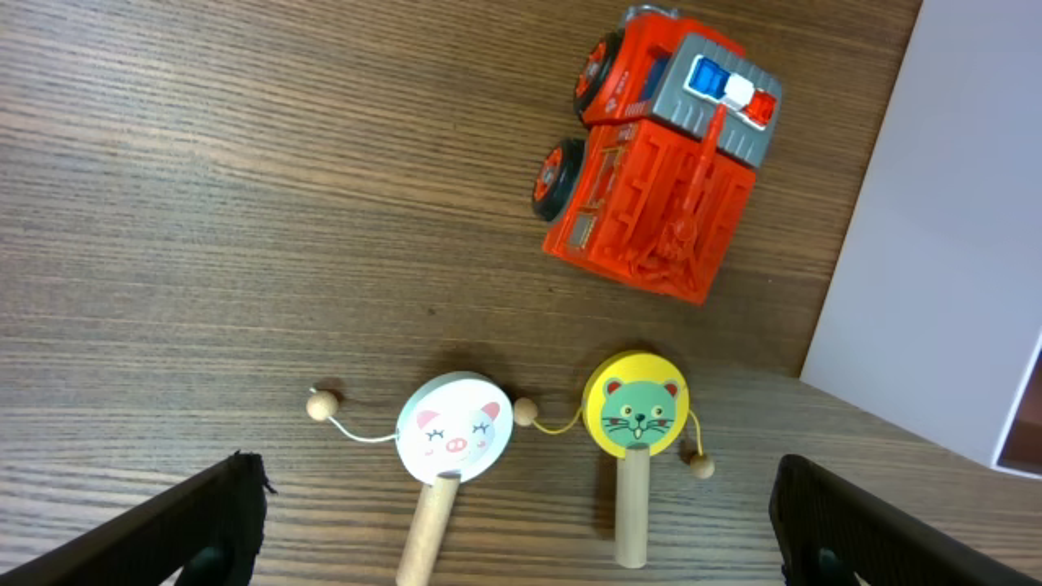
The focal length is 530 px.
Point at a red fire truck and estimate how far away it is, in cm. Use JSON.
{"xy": [642, 189], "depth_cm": 15.8}
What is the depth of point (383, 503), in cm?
23.2
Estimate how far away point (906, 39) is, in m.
0.242
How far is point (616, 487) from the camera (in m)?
0.243
